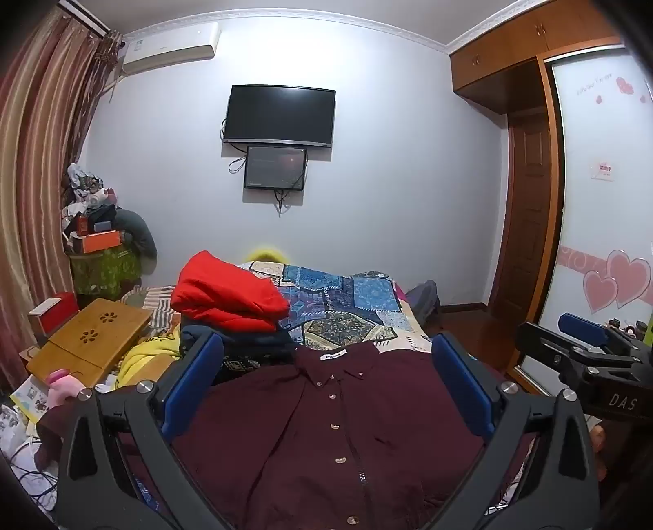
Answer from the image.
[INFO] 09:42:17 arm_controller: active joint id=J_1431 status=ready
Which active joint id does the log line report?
The log line reports the active joint id as J_1431.
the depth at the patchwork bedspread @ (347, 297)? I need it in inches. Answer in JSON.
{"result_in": 38.3}
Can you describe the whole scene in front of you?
A dark maroon button-up shirt is spread out in front of my grippers, with a stack of folded clothes topped by a red one just behind it. Boxes and other clutter are piled on the left near striped curtains, and a patterned bedspread lies further back. Two dark screens hang on the pale wall, and a white panel with pink hearts stands on the right.
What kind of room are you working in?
It looks like a lived-in bedroom with clothes and other belongings piled around.
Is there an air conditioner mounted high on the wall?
Yes, a white air conditioner is mounted high on the wall at the left.
